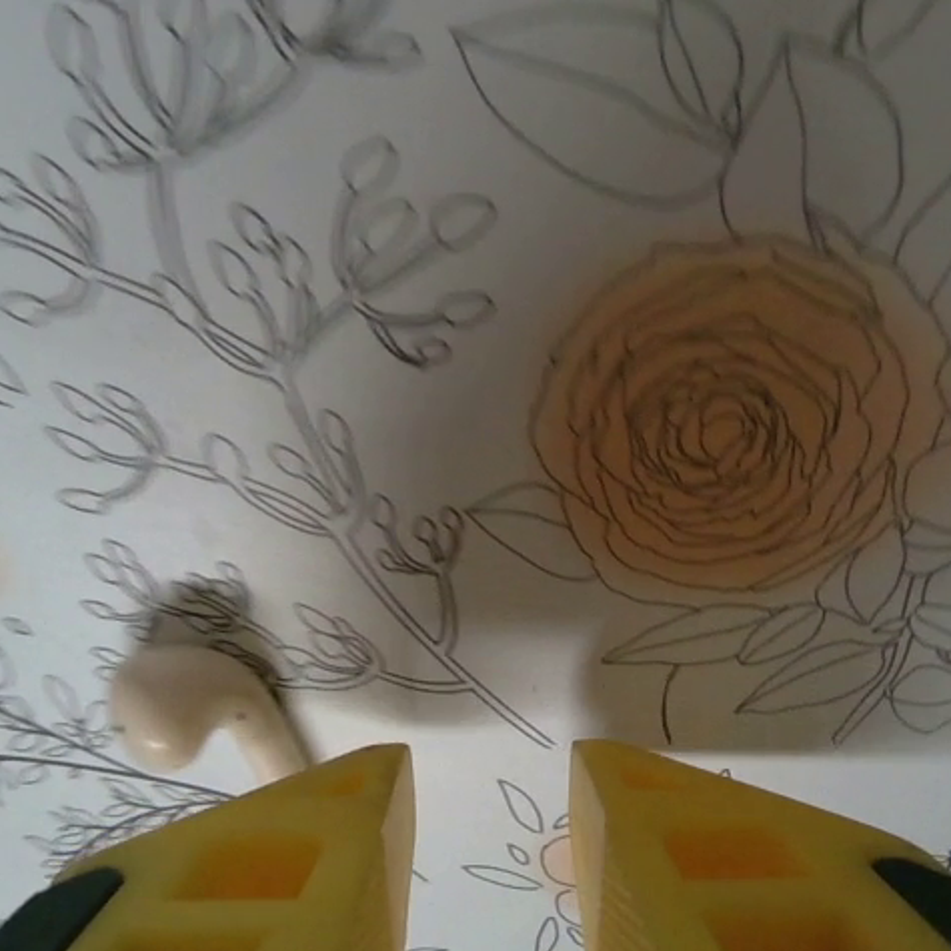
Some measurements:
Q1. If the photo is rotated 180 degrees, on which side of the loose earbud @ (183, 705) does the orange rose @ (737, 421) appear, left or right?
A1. left

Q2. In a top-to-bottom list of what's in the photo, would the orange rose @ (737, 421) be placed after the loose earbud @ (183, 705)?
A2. no

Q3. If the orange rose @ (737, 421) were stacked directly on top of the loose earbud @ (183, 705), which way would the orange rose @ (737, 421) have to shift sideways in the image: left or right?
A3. left

